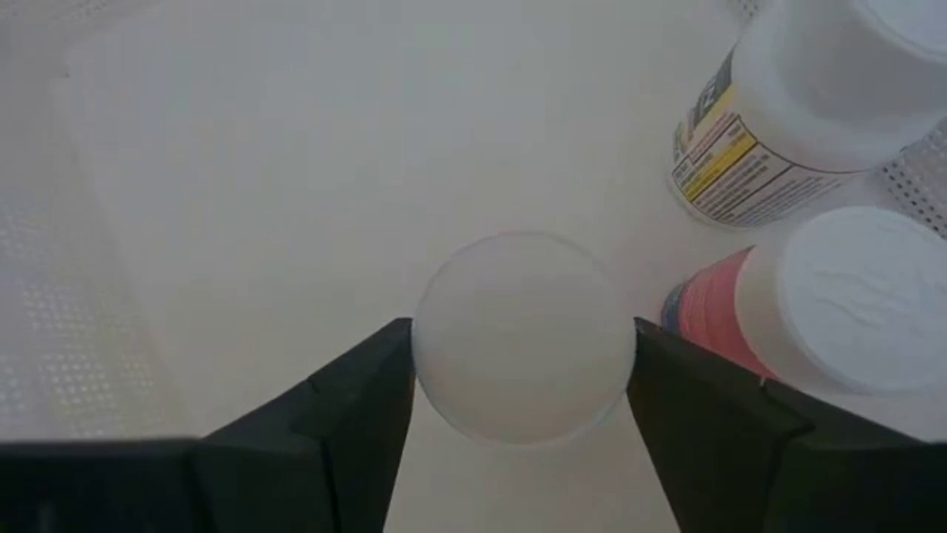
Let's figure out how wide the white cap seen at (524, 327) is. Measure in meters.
0.044 meters or so.
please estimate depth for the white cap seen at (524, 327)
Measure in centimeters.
Looks like 9.5 centimeters.
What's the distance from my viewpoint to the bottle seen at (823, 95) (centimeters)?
The depth is 10.6 centimeters.
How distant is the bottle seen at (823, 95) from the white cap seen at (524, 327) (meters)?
My estimate is 0.086 meters.
